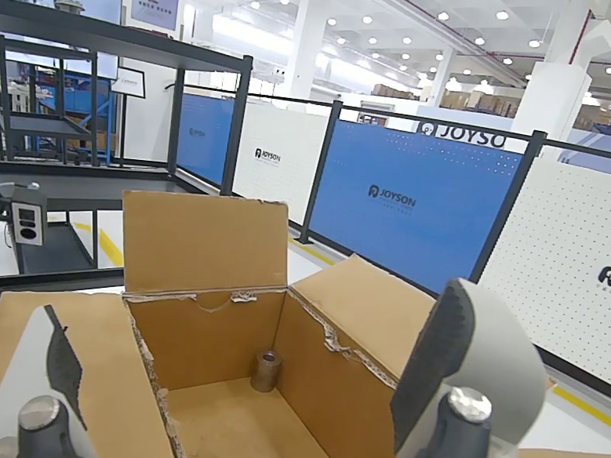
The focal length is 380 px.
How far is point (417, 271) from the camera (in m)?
2.60
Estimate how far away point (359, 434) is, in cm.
42.6
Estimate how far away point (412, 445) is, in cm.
7.9
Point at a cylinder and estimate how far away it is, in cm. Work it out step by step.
Pixel: (267, 372)
Edge pixels: (262, 392), (271, 350)
Size in the image = √((271 − 262)² + (392 − 350)²) = 43 px
Actual size ≈ 6.1 cm
Depth = focal length × actual size ÷ size in the image = 380 × 6.1 ÷ 43 = 53.9 cm
